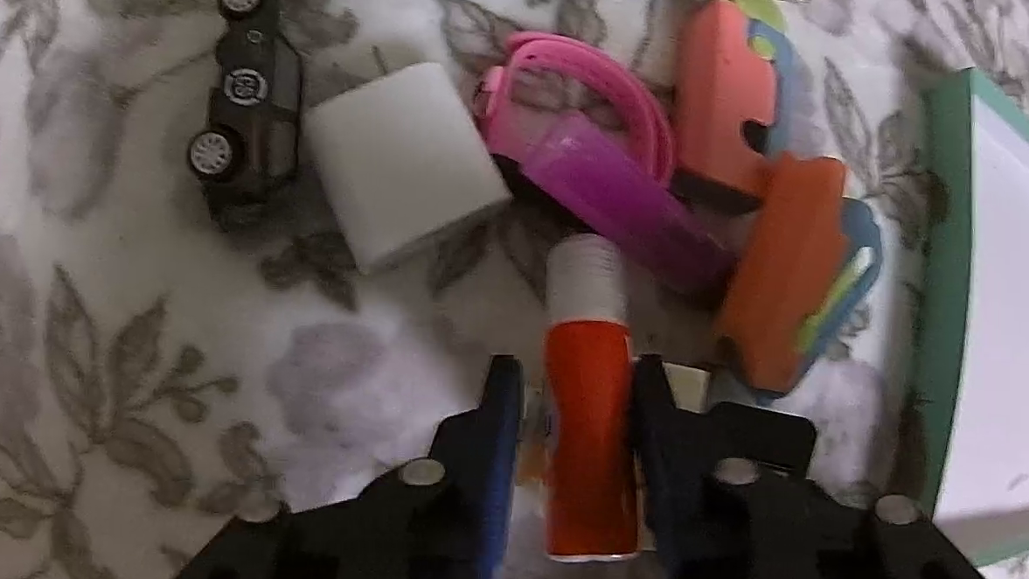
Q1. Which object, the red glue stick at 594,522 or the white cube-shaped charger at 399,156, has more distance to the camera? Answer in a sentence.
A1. Between the white cube-shaped charger at 399,156 and the red glue stick at 594,522, the one that lies farther from the camera is the white cube-shaped charger.

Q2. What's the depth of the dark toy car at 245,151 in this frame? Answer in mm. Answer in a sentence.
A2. Measured from the camera, the dark toy car at 245,151 is 110 mm away.

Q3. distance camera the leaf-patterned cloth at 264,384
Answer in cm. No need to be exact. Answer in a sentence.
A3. In camera coordinates, the leaf-patterned cloth at 264,384 has a depth of 13 cm.

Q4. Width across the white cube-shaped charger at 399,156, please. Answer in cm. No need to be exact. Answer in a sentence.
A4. Width-wise, the white cube-shaped charger at 399,156 comes in at 4 cm.

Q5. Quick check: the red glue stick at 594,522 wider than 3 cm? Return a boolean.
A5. false

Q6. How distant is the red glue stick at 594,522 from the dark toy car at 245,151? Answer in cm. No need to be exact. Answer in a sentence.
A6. The Euclidean distance from the dark toy car at 245,151 to the red glue stick at 594,522 measures 11 cm.

